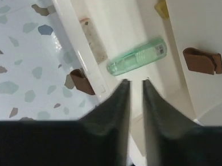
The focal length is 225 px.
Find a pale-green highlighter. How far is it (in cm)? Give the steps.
Location: (137, 58)
Edge pixels: (109, 72), (165, 44)
Size in pixels = sqrt((165 - 109)^2 + (72 - 44)^2) = 63 px
Actual size ≈ 8.7 cm
Depth = focal length * actual size / size in pixels = 225 * 8.7 / 63 = 31.1 cm
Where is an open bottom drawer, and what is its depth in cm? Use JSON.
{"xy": [62, 13], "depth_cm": 18.1}
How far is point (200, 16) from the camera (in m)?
0.19
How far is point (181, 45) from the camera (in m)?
0.23
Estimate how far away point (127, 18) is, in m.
0.29
